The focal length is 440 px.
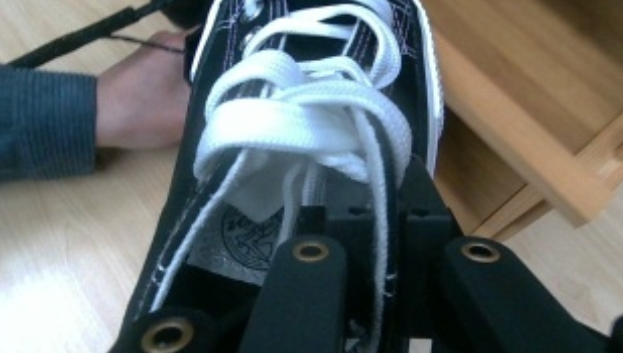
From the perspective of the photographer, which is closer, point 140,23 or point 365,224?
point 365,224

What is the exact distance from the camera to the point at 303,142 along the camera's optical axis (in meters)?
0.089

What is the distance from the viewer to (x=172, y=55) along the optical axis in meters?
0.304

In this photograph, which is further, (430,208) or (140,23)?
(140,23)

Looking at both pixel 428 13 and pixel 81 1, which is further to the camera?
pixel 81 1

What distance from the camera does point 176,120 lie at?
12.28 inches

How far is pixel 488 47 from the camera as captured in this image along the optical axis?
0.212 m

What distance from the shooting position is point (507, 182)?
38.6cm

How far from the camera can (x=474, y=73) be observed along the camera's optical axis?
198 mm

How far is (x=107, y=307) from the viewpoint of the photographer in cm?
32.1

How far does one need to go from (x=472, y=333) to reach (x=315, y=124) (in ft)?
0.162

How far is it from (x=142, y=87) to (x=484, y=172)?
29.1 cm

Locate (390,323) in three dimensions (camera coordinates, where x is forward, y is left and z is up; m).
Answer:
(0.082, -0.015, -0.027)

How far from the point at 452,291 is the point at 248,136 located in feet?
0.155

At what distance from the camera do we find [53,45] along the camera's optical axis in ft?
0.984

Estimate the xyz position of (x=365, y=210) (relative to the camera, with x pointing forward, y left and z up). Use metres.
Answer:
(0.087, -0.011, -0.007)

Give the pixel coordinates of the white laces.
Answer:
(303, 111)

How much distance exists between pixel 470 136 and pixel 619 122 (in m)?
0.212
